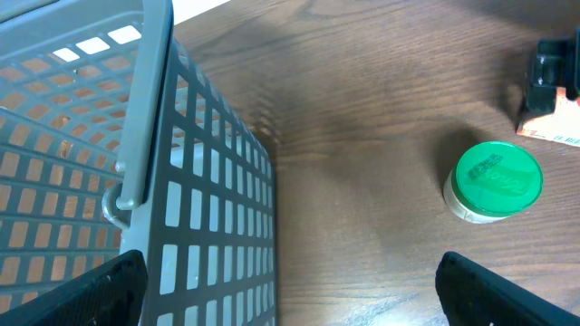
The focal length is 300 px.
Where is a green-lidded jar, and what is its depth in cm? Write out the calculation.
Location: (494, 184)
Edges: (479, 144), (504, 218)
Apparent size = √((504 − 479)² + (218 − 144)²) = 78 px
Actual size ≈ 6.6 cm
Distance = focal length × actual size ÷ apparent size = 300 × 6.6 ÷ 78 = 25.4 cm
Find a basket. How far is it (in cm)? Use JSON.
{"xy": [131, 152], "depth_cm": 13.0}
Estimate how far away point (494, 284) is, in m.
0.070
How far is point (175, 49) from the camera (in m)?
0.182
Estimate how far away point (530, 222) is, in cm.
30.6
